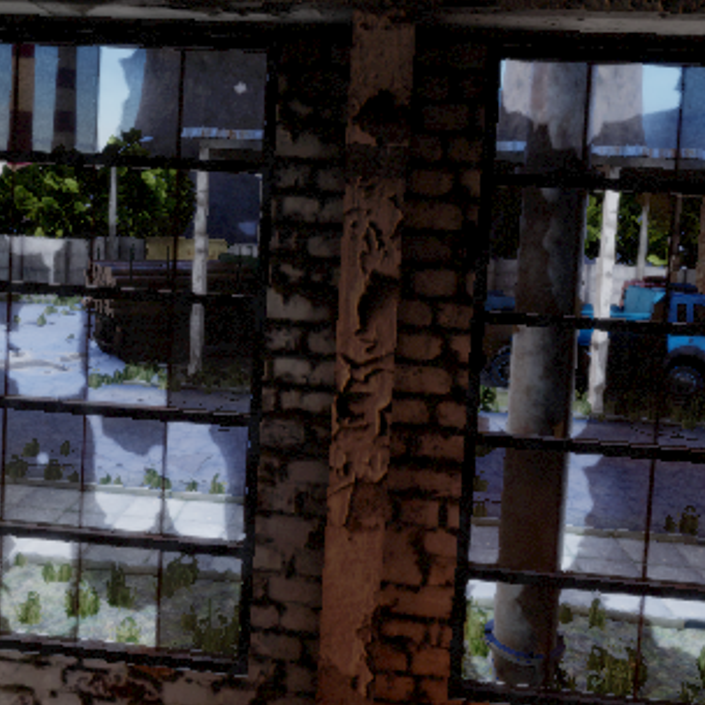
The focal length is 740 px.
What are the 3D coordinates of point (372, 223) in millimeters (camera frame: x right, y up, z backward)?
(121, 883, -4924)

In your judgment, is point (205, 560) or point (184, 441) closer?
point (205, 560)

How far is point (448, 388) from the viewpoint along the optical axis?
5918mm

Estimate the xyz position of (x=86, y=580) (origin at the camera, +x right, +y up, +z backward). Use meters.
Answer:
(-3.99, -3.33, -11.35)

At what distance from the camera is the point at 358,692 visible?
549cm

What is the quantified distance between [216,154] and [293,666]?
20.9 m

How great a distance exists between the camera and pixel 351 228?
4.93 metres

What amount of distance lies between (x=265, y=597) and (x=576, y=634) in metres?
6.42

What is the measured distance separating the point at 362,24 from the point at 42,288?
3.34 metres

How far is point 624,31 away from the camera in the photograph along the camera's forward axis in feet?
16.1

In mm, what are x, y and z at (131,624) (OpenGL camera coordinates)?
(-2774, -3304, -9547)

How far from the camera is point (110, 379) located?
76.7ft

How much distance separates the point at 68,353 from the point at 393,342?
25450 millimetres

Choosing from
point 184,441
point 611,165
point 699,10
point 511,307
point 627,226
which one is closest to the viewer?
point 699,10

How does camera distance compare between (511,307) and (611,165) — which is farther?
(511,307)

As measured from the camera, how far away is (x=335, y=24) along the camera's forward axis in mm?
5452

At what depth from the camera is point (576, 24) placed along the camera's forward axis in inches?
188

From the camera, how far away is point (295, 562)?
6198 millimetres

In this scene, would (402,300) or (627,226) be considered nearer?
(402,300)

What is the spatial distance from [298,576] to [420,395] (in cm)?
177

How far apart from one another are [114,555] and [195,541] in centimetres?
669

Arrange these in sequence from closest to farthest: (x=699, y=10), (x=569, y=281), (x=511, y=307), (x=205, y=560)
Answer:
1. (x=699, y=10)
2. (x=569, y=281)
3. (x=205, y=560)
4. (x=511, y=307)

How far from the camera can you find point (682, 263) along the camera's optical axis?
52.7 metres
